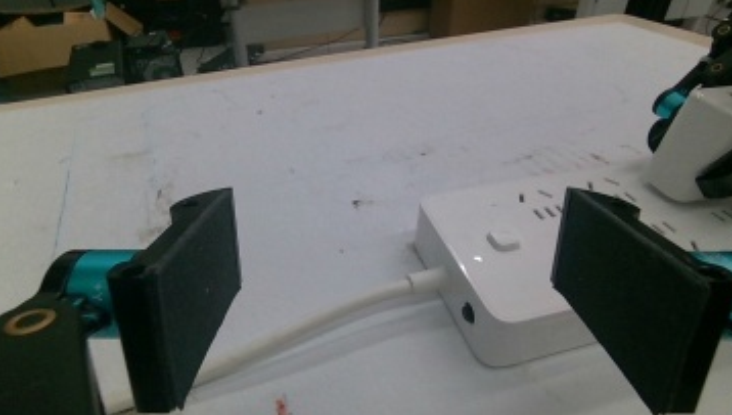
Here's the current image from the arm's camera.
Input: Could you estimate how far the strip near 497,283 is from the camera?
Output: About 184 millimeters from the camera.
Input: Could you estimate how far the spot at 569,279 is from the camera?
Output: About 103 millimeters from the camera.
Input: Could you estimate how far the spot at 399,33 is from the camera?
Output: About 2665 millimeters from the camera.
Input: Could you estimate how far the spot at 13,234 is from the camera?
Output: About 254 millimeters from the camera.
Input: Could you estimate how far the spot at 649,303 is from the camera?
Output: About 76 millimeters from the camera.
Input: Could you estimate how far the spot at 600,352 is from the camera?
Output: About 192 millimeters from the camera.
